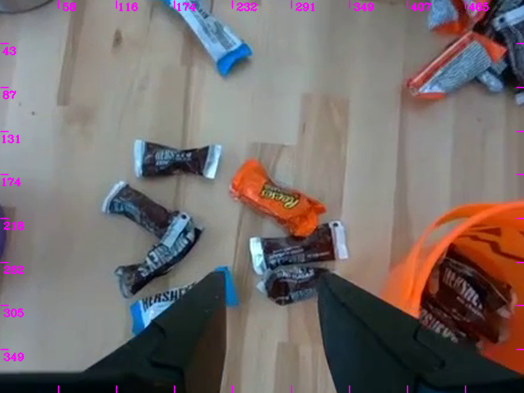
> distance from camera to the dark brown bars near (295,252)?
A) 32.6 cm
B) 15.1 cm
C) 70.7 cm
A)
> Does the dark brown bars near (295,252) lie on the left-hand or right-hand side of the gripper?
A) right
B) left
A)
